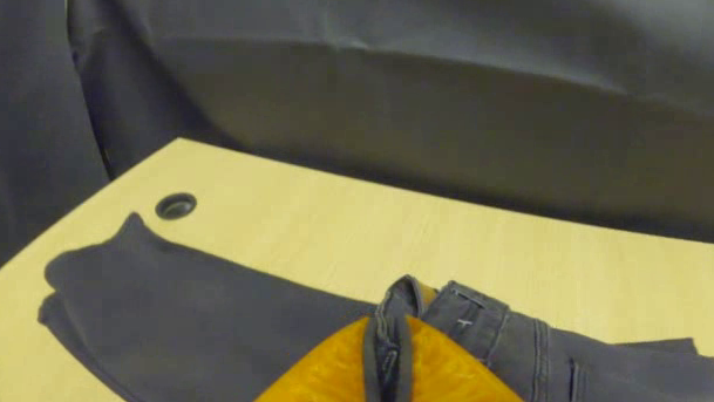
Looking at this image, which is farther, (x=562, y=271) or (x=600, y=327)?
(x=562, y=271)

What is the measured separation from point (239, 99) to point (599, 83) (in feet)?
1.958

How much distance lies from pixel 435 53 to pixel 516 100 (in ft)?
0.444

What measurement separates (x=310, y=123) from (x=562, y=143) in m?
0.415

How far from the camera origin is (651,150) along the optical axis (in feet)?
1.395

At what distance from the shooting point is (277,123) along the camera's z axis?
66.4 centimetres

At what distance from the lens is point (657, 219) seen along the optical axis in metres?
0.504

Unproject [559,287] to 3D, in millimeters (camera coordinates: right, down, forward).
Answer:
(272, 141, 448)

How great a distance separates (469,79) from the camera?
0.477m

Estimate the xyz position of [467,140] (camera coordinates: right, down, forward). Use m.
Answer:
(0.165, -0.102, 0.538)

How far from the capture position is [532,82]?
1.434 feet

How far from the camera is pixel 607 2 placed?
0.337 metres

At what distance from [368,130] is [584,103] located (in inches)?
13.28

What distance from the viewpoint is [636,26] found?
336 millimetres

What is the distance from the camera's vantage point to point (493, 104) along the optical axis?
19.09 inches

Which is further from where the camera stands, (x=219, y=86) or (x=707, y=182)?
(x=219, y=86)

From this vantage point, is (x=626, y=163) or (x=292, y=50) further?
(x=292, y=50)

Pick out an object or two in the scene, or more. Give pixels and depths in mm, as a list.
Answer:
- wooden table (571, 264): 482 mm
